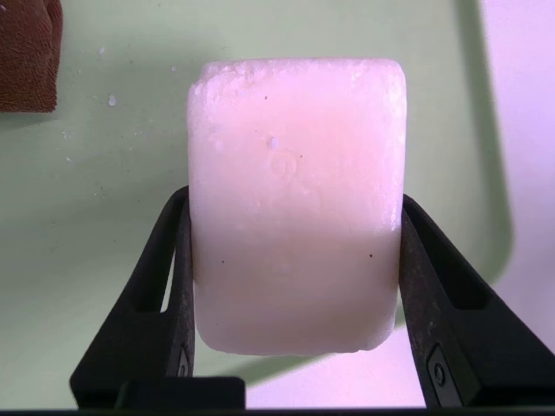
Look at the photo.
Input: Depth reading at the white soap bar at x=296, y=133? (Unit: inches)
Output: Estimated at 4.1 inches.
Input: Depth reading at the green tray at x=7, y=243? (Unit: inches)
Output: Estimated at 6.7 inches.
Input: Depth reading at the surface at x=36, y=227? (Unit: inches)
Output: Estimated at 6.8 inches.
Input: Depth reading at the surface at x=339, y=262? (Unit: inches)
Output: Estimated at 4.4 inches.
